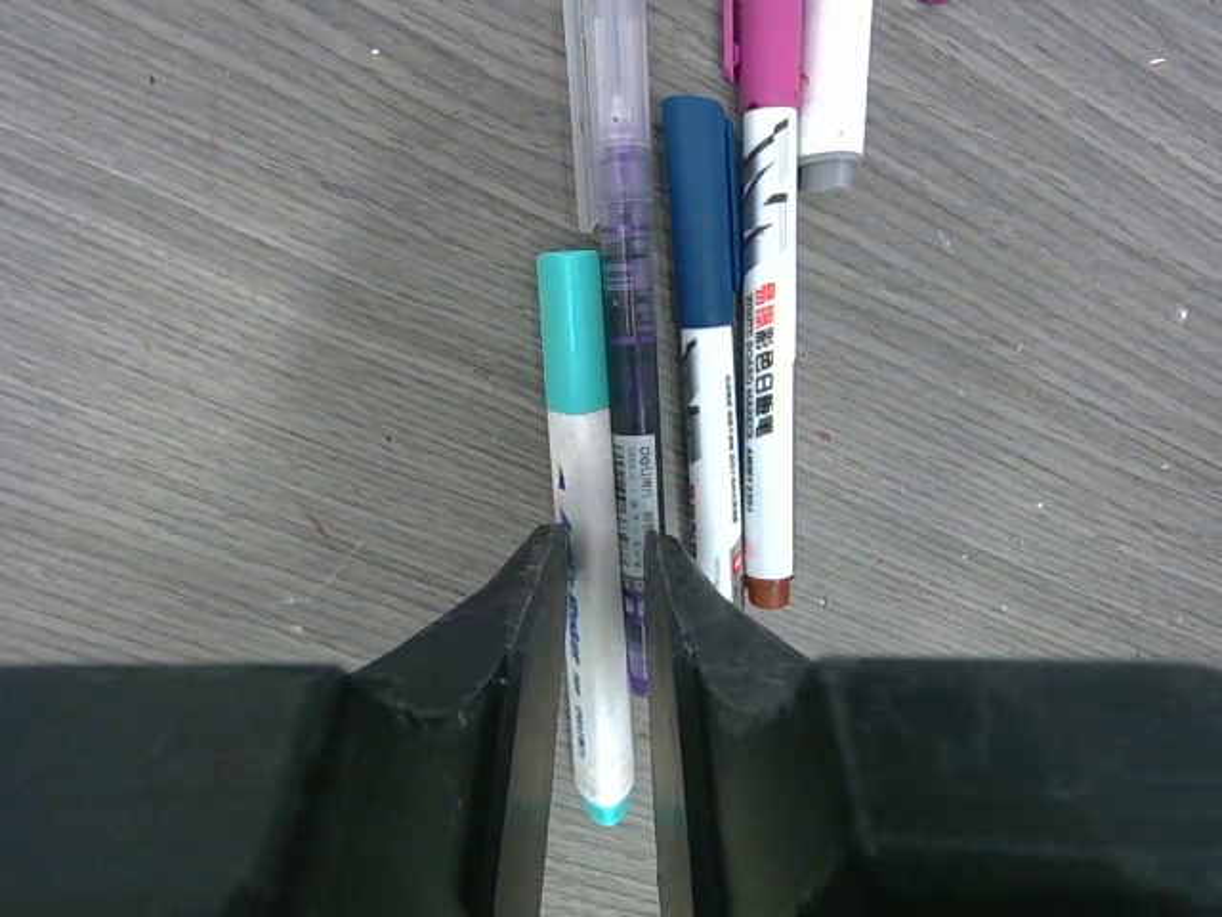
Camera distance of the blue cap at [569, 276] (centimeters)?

Maybe 13.5 cm.

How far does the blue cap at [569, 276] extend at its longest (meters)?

0.030 m or so.

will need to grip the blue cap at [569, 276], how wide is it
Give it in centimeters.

That'd be about 1.2 cm.

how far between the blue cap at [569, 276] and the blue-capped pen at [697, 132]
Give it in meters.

The distance is about 0.035 m.

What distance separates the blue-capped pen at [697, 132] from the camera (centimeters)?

13.4 cm or so.

